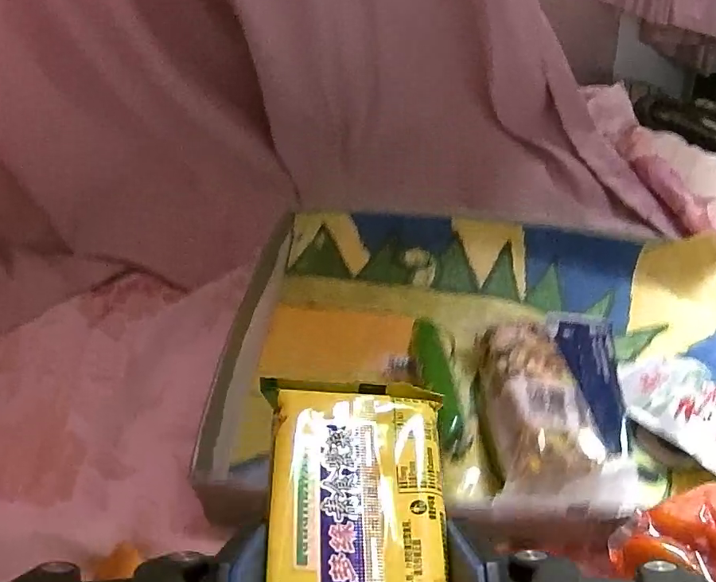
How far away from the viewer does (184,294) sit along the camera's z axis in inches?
16.57

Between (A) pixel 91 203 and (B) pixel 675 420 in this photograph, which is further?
(A) pixel 91 203

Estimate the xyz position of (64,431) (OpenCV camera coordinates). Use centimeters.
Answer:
(-16.3, 7.3, 29.2)

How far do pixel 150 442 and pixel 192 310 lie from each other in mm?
121

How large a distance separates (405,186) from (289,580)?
487mm

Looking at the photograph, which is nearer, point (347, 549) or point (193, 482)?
point (347, 549)

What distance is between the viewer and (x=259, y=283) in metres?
0.377

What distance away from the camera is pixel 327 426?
15.1cm

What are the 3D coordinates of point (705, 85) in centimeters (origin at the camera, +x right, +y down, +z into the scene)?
(57.1, -36.8, 82.5)

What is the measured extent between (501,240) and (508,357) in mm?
164

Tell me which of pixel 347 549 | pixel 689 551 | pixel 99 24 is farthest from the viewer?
pixel 99 24

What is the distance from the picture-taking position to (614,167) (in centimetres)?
54.8

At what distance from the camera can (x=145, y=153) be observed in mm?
466

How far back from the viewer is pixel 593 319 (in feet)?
1.293

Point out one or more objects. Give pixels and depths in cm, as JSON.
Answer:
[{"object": "yellow snack bar", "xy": [359, 521], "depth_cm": 13.4}, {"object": "green packet", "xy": [438, 366], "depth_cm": 30.5}, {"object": "white packet", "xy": [697, 418], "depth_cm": 27.5}, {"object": "pink curtain", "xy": [76, 76], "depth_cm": 40.4}, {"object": "dark blue packet", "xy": [589, 362], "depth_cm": 34.2}, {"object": "nut bar", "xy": [538, 410], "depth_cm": 25.5}]

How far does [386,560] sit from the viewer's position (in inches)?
5.05

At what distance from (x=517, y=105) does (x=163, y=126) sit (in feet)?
1.102

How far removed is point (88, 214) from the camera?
0.445 m
